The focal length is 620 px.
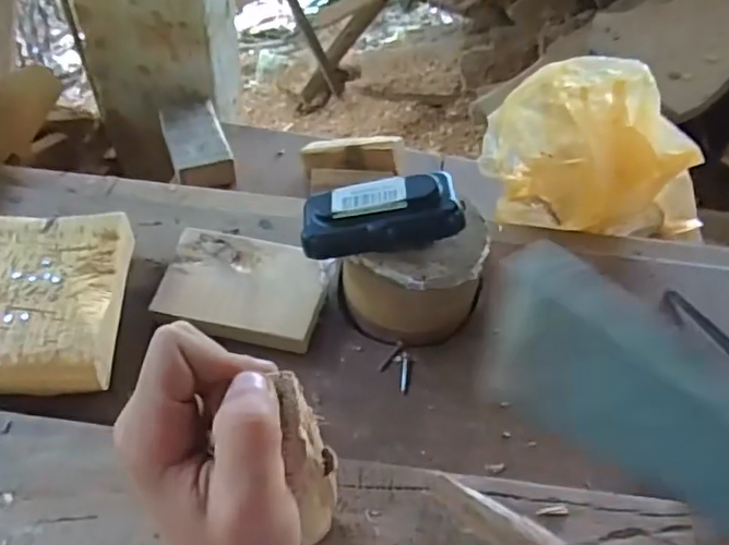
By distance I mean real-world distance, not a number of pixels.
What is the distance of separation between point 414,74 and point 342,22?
0.421 meters

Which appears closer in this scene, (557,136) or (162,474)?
(162,474)

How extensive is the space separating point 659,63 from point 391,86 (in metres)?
0.762

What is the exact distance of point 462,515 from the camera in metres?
0.348

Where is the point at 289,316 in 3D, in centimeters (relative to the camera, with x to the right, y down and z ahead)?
(-5.3, 3.1, 44.2)

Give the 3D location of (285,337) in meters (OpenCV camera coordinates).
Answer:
(-0.055, 0.045, 0.432)

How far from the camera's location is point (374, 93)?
1.985 meters

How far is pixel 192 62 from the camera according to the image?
0.706 m

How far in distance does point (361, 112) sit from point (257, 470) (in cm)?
209.5

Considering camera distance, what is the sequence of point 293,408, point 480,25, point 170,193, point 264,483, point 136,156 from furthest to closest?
point 480,25, point 136,156, point 170,193, point 293,408, point 264,483

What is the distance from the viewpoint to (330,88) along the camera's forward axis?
2.302 m

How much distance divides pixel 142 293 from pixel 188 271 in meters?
0.040

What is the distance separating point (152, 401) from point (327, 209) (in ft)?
0.757

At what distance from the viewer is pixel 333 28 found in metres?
2.334

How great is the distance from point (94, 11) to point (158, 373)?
608 mm

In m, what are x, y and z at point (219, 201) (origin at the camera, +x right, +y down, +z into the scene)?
(-0.133, -0.066, 0.570)

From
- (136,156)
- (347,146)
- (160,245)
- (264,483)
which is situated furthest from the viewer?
(136,156)

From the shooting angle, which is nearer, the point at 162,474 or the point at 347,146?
the point at 162,474

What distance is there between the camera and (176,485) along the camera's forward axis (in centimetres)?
20.1

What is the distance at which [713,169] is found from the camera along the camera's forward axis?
1.701 metres

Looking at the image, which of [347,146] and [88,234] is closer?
[88,234]

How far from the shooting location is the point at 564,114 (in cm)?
59.7

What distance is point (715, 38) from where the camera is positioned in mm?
1602
